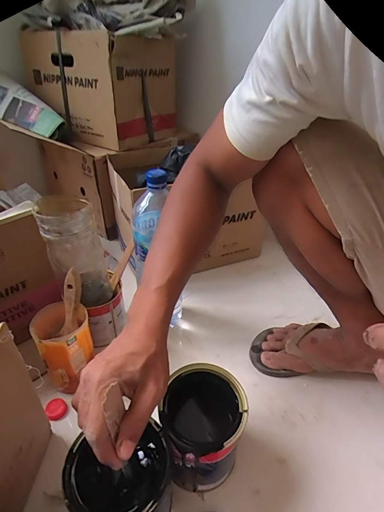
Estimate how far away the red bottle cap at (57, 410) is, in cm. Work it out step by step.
Endpoints: (44, 409), (68, 409)
Physical size: about 3.8 cm
Size in pixels = 68 - 44 = 24 px
Focal length: about 300 px
Distance from the camera = focal length * physical size / size in pixels = 300 * 3.8 / 24 = 47.5 cm
